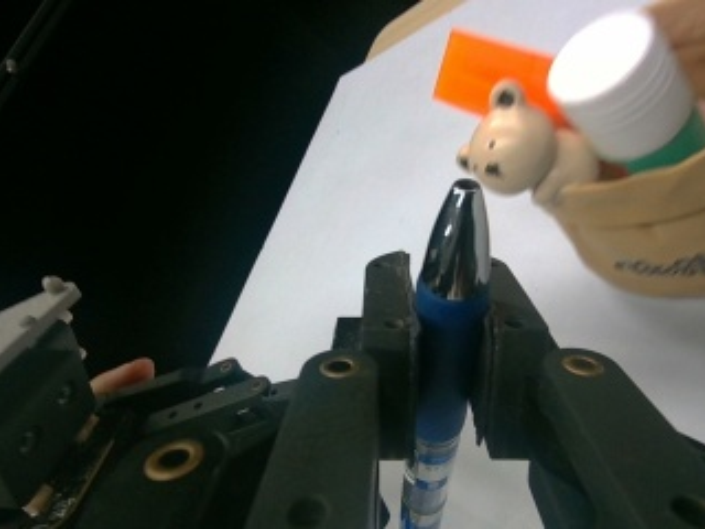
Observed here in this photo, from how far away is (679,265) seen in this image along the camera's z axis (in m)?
0.14

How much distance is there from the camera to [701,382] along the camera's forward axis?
15.1 cm

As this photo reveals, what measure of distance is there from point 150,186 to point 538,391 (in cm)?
111.2

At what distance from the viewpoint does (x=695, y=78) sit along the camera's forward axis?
0.15 meters

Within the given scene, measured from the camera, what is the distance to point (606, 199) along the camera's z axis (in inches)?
4.99

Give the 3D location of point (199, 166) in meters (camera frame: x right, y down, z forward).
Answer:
(-0.344, -0.222, 1.112)

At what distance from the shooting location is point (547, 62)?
141mm

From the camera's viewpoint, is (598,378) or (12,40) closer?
(598,378)

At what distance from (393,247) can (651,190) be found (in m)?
0.23

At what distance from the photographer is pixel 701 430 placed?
0.15 metres

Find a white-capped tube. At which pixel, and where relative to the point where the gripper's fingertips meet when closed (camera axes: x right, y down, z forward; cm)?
(620,82), offset (4.1, -4.6, -1.1)

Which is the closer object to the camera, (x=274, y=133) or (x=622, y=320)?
(x=622, y=320)

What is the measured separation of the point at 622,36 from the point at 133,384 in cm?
22.0

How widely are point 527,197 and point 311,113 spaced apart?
107.8cm

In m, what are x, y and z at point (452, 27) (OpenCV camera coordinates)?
(0.090, -0.211, 0.419)

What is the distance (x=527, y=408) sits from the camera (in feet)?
0.24

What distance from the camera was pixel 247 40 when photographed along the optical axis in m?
1.18

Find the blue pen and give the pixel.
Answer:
[448,320]

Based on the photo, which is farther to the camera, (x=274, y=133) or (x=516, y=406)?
(x=274, y=133)
